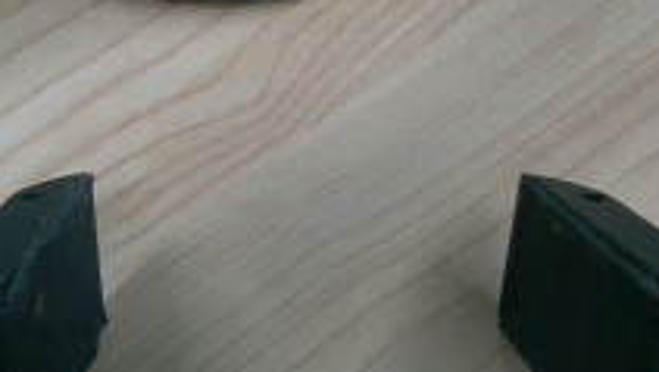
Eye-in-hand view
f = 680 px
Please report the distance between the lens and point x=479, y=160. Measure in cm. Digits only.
12.2
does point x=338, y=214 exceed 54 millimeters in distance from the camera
Yes
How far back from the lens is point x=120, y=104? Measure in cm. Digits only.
12.0
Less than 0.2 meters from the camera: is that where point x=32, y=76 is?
Yes
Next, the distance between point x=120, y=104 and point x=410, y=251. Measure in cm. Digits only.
5.7
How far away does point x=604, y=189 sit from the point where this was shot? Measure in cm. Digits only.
12.2
